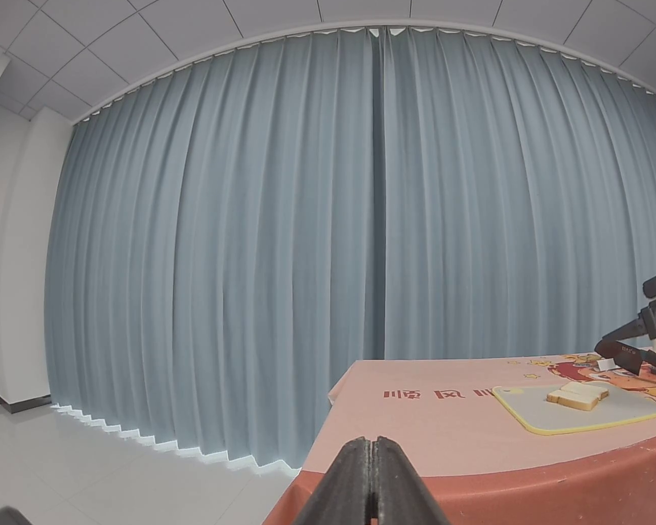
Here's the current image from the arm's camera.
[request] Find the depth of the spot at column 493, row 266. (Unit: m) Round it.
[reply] approximately 1.17 metres
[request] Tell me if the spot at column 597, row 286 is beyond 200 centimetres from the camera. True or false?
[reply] false
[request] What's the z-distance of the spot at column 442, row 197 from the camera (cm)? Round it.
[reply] approximately 130 centimetres
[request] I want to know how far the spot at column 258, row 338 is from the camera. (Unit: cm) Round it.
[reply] approximately 134 centimetres
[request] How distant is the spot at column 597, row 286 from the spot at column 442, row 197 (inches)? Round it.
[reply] approximately 41 inches
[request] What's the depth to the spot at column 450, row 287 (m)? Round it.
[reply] approximately 1.23 metres
